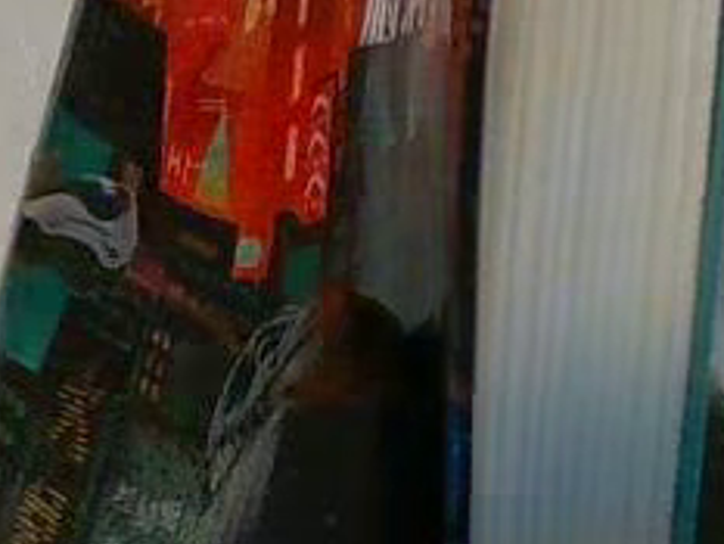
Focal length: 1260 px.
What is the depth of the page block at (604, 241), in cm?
6.4
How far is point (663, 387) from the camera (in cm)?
6.4
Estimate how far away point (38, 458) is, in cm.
15.7
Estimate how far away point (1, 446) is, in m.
0.171
